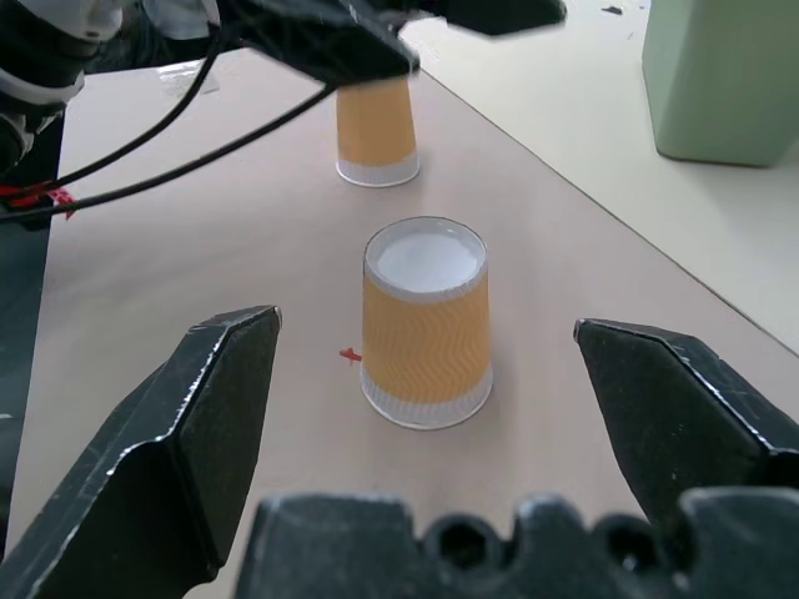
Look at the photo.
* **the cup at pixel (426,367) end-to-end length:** 10.1 centimeters.
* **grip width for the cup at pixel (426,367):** 5.6 centimeters.
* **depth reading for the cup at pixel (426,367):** 21.3 centimeters.
